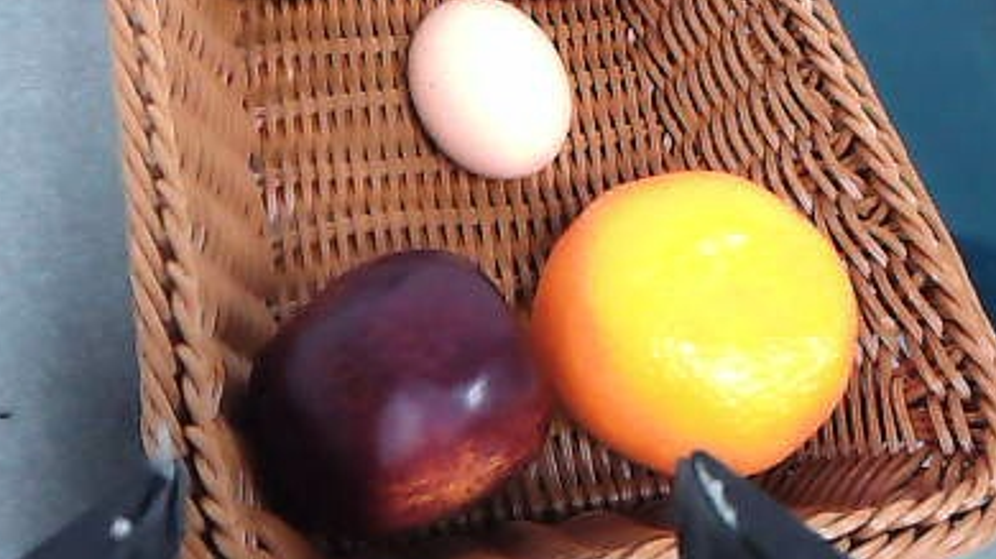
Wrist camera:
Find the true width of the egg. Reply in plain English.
For the egg, the width is 1.7 inches.
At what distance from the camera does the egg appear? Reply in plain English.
The egg has a depth from the camera of 12.6 inches.
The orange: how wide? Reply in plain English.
From the image, the width of the orange is estimated at 2.9 inches.
